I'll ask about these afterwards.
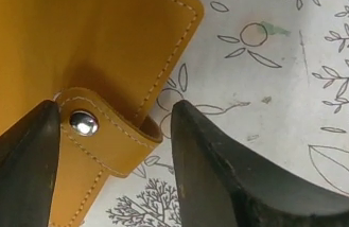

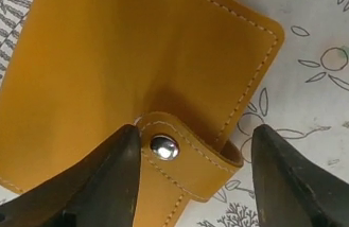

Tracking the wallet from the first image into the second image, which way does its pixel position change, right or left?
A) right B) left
A)
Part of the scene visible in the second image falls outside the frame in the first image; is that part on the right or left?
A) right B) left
B)
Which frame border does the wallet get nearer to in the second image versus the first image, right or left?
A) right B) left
A)
